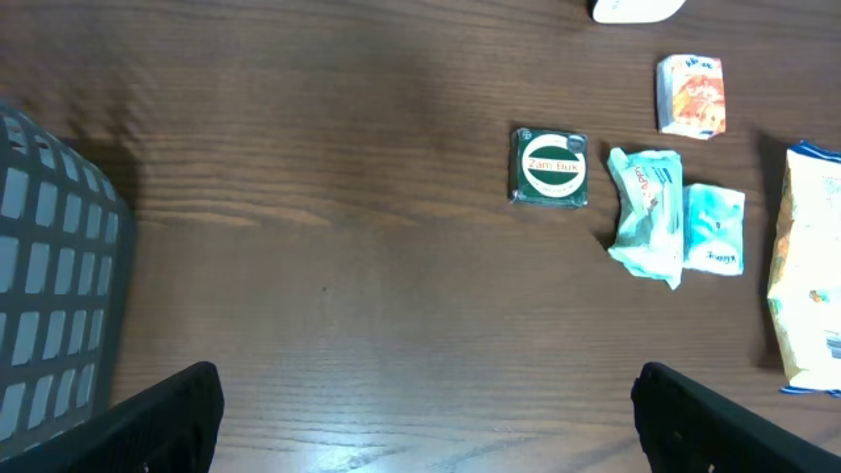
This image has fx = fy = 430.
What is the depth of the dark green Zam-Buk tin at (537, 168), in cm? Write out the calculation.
True span ≈ 6.4 cm
Endpoints: (511, 167), (586, 170)
Apparent span = sqrt((586 - 511)^2 + (170 - 167)^2) = 75 px
Distance = focal length * true span / apparent span = 430 * 6.4 / 75 = 36.7 cm
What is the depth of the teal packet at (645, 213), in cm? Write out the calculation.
True span ≈ 11.1 cm
Endpoints: (645, 151), (645, 276)
Apparent span = 276 - 151 = 125 px
Distance = focal length * true span / apparent span = 430 * 11.1 / 125 = 38.2 cm
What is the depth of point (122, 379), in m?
0.328
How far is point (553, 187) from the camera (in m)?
0.361
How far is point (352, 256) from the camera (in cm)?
36.0
